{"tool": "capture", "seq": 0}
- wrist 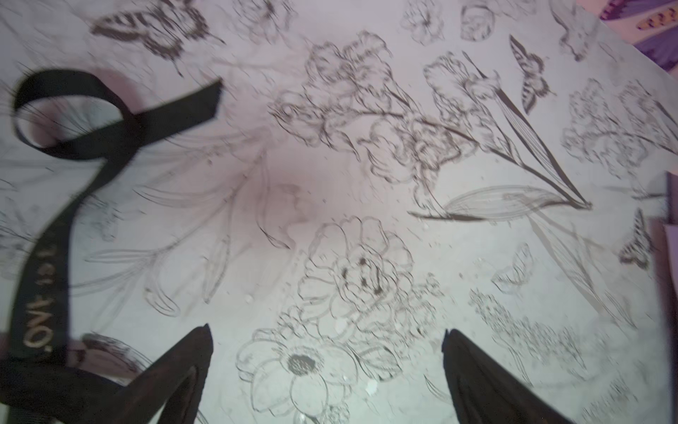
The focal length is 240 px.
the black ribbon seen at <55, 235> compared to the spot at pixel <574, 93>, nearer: the black ribbon seen at <55, 235>
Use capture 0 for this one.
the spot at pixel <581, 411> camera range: 0.264 m
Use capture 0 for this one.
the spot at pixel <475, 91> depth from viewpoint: 0.275 m
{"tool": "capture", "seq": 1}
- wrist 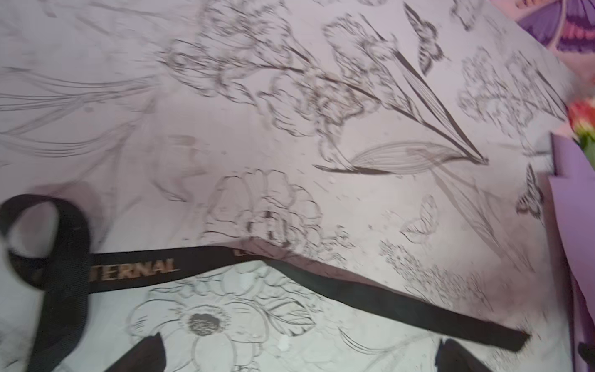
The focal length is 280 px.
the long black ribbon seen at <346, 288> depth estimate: 0.259 m
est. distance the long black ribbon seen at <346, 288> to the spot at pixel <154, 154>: 0.196 m
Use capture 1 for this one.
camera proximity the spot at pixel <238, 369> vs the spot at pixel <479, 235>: the spot at pixel <238, 369>
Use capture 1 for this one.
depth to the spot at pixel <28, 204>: 0.180 m
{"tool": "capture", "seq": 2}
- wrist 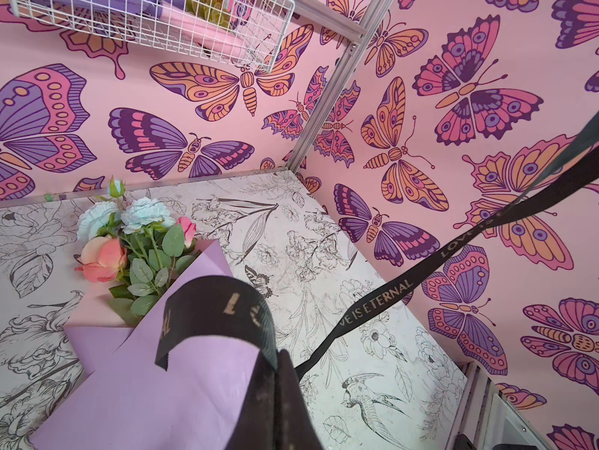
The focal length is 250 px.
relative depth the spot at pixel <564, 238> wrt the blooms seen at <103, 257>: 0.194 m
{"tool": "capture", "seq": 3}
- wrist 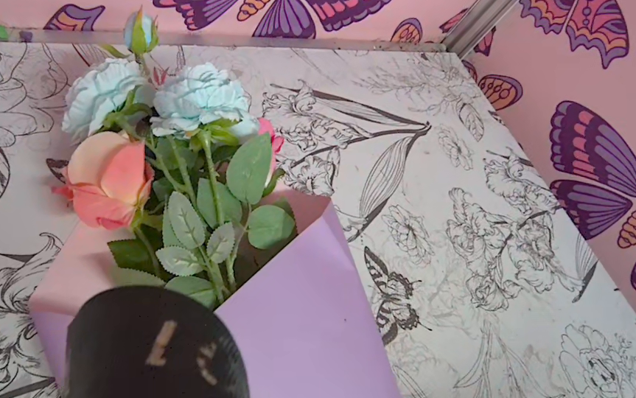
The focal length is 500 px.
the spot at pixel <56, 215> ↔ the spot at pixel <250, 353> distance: 0.170 m
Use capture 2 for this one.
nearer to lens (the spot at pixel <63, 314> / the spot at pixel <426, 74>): the spot at pixel <63, 314>
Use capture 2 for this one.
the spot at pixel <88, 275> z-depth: 0.333 m
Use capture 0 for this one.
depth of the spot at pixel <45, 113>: 0.164 m
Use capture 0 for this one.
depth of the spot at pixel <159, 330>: 0.169 m
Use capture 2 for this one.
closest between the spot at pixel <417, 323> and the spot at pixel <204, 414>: the spot at pixel <204, 414>
